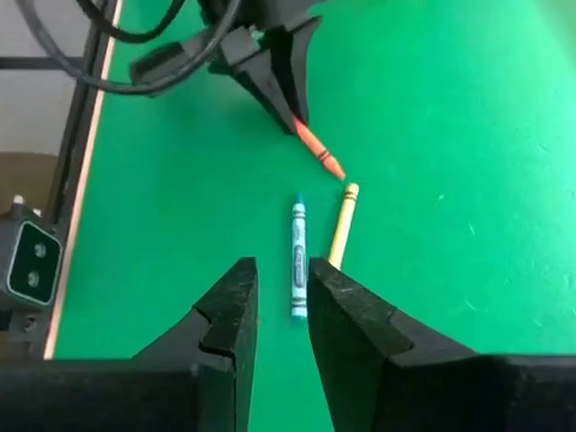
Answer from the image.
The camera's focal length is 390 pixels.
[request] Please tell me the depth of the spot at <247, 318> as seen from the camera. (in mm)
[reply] 74 mm
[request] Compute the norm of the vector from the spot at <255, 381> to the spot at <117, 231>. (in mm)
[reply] 135 mm
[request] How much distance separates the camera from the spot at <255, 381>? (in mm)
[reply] 227 mm
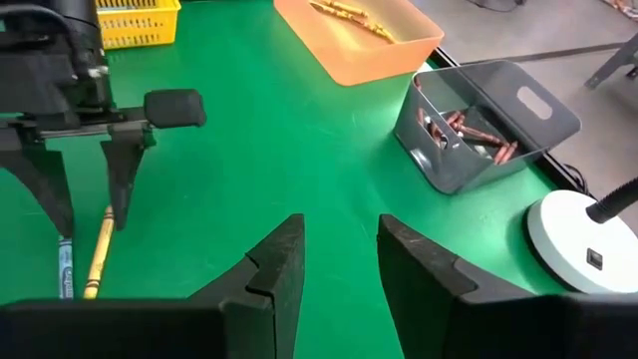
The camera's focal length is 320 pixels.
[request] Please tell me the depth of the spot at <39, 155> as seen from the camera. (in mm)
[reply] 236 mm
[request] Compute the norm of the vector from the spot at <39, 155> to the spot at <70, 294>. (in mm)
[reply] 108 mm
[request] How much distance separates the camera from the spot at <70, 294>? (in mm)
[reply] 247 mm
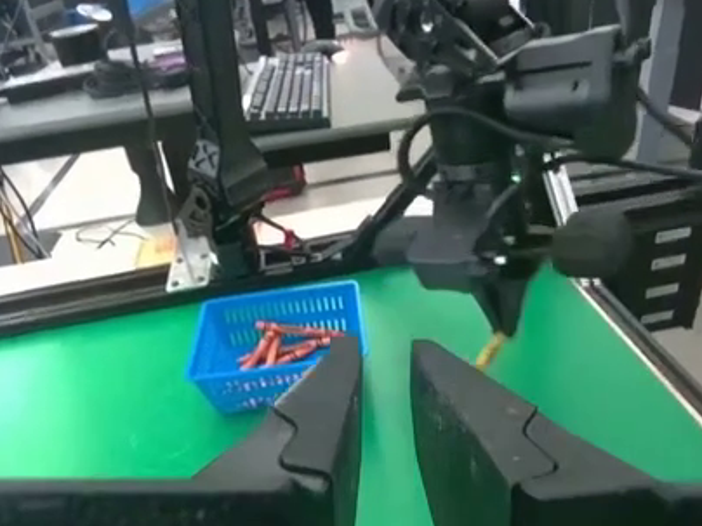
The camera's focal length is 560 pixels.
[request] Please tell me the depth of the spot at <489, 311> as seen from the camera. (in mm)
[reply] 455 mm
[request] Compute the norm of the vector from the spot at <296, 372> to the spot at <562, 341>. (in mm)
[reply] 249 mm
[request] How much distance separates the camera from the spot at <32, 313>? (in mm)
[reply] 649 mm
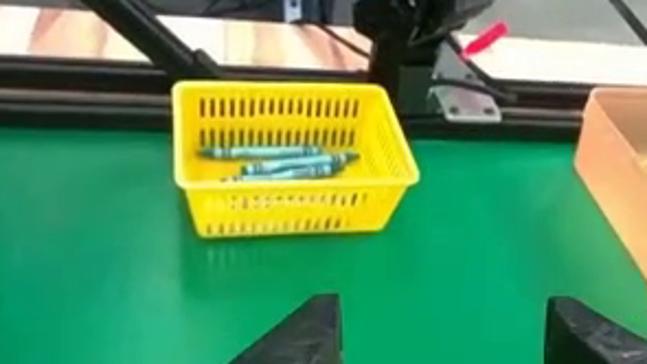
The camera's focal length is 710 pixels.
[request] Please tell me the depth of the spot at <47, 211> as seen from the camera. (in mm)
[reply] 476 mm
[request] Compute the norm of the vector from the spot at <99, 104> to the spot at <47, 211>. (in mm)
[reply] 108 mm
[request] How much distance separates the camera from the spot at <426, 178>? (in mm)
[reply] 547 mm
